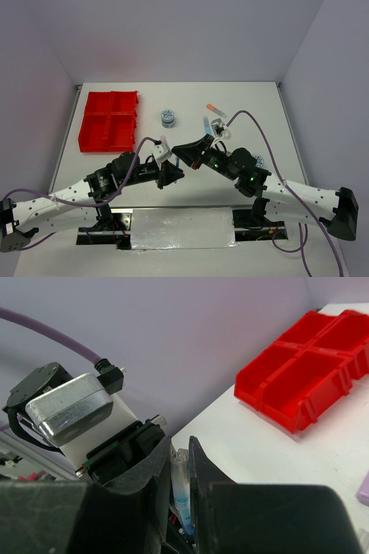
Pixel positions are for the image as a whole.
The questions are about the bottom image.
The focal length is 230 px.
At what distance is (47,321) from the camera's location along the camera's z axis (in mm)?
548

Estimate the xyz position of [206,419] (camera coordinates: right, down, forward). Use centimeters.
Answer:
(5.0, 1.6, 69.0)

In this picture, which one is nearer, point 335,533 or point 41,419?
point 335,533

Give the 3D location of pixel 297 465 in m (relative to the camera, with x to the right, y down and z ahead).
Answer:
(0.203, 0.096, 0.421)

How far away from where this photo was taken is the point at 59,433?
0.125m

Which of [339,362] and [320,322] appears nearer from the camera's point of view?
[339,362]

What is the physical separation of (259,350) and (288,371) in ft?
0.972

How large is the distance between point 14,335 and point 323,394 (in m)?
0.701

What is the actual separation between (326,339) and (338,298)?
0.990ft

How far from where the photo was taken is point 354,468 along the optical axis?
36.1cm

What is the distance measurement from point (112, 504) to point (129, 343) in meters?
0.647

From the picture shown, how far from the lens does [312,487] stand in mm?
33

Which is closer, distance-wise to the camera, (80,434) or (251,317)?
(80,434)

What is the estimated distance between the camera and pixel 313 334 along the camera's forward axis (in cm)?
63.0

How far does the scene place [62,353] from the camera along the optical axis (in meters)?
0.583

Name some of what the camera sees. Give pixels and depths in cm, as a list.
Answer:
- tray (305,375): 53.6 cm

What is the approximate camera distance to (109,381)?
0.143 meters

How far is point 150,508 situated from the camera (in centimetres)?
7.1
